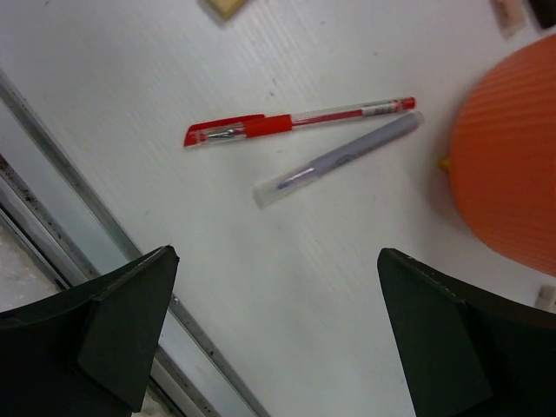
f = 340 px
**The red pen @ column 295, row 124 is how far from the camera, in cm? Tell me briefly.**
It's 21.3cm away.

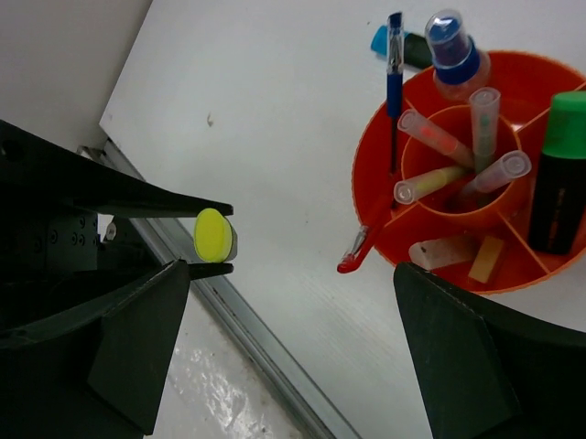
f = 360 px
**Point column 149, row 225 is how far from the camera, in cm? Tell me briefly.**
It's 55.5cm away.

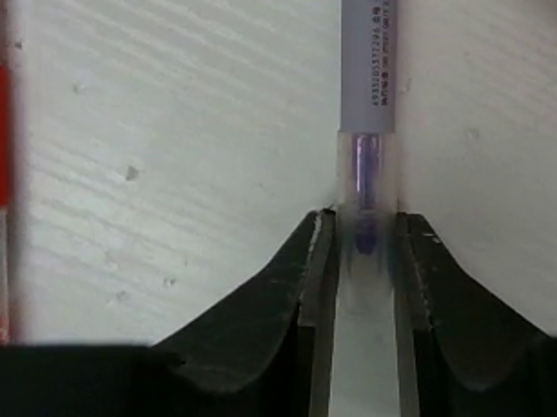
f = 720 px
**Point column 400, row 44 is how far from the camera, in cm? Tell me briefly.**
It's 14.1cm away.

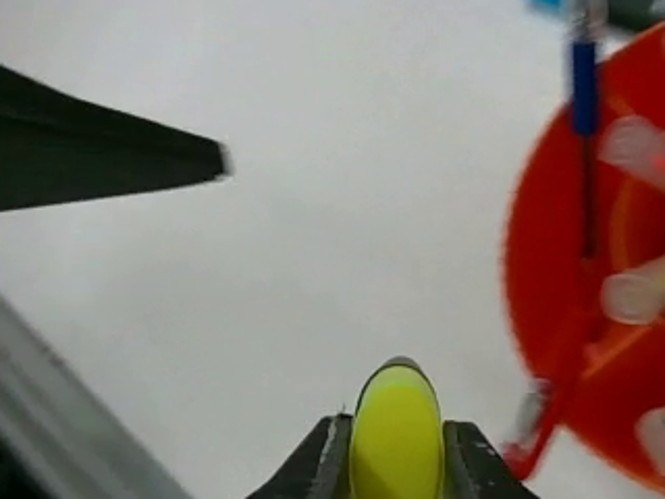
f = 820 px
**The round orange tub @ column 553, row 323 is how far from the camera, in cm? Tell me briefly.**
It's 25.8cm away.

